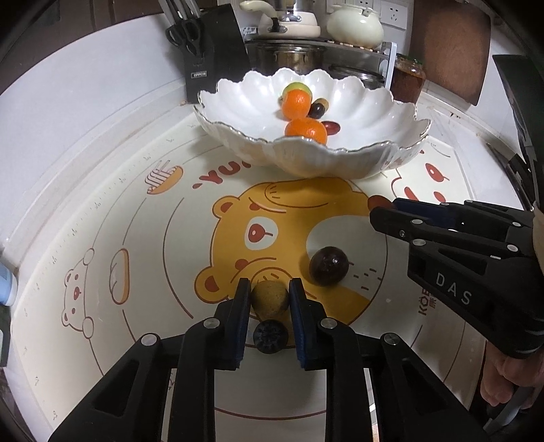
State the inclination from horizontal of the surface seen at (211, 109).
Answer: 58 deg
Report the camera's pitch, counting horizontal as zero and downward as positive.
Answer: 52 deg
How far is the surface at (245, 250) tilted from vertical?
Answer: 90 deg
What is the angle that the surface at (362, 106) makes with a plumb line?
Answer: 40 deg
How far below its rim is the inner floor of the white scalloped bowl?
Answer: 6 cm
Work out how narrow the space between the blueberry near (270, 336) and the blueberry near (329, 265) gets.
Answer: 4 cm
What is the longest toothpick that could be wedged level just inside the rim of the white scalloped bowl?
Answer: 28 cm
